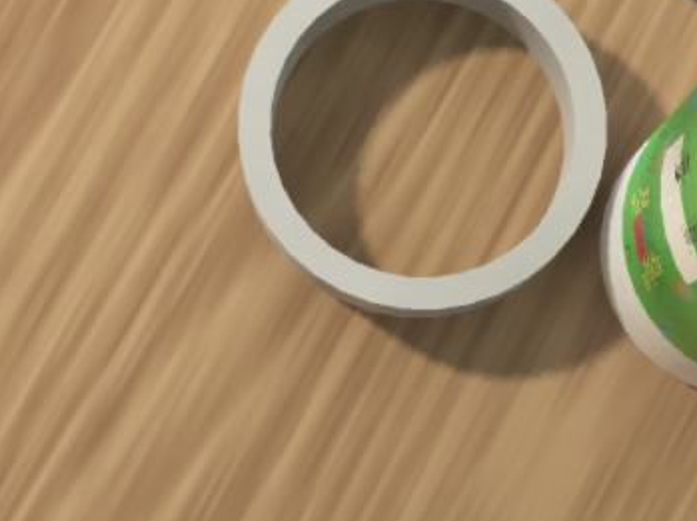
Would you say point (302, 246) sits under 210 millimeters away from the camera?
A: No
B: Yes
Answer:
A
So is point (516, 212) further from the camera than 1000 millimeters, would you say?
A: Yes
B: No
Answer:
B
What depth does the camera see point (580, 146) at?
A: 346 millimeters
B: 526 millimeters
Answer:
B
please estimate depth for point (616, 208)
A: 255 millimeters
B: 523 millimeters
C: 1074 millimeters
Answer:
B
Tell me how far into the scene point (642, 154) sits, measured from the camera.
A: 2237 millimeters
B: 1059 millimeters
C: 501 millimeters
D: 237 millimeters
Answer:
C
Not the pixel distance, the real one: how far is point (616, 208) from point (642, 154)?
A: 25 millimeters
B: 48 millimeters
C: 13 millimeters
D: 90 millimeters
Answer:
A
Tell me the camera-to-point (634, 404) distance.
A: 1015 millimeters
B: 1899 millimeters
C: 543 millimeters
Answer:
C
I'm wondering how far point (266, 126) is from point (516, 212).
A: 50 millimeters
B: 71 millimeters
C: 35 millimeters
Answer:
B
